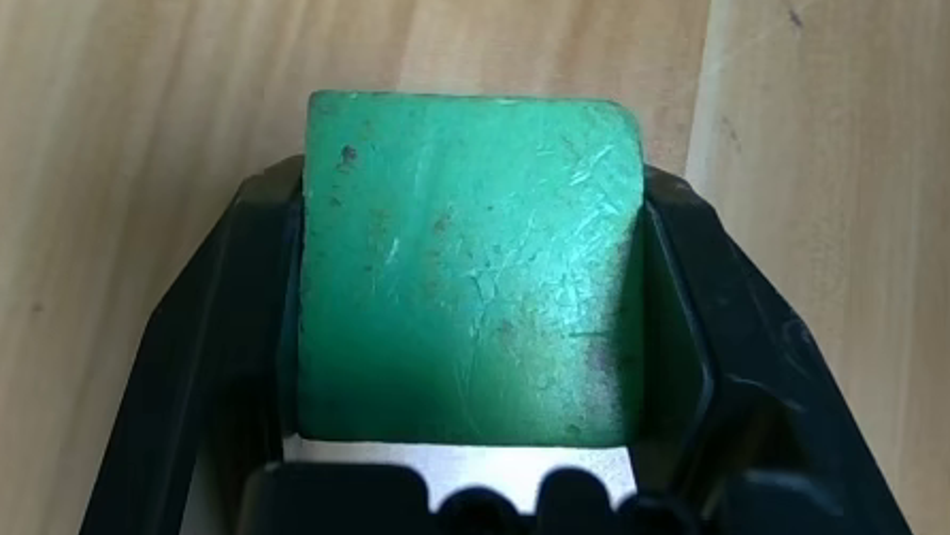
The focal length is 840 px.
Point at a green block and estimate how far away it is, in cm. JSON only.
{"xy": [473, 256], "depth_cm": 9.5}
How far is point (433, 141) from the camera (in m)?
0.098
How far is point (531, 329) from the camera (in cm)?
9.4
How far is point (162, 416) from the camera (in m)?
0.073
